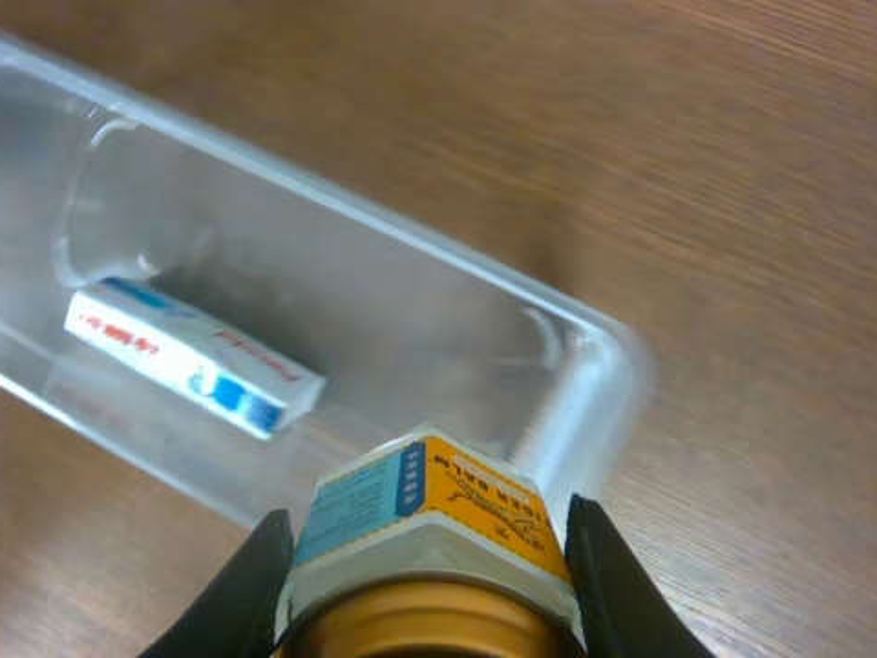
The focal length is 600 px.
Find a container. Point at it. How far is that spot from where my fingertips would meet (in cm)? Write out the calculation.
Where the fingertips would meet: at (391, 544), depth ≈ 9.5 cm
Container: at (83, 185), depth ≈ 34.5 cm
Forward = object depth − fingertip depth = 34.5 − 9.5 = 25.0 cm
Right of the fingertips ≈ -18.1 cm
Down from the fingertips ≈ -11.7 cm
Distance = √(forward² + right² + down²) = √(25.0² + (-18.1)² + (-11.7)²) = 33.0 cm
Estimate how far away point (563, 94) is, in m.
0.28
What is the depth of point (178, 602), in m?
0.37
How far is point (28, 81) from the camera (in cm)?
29.4
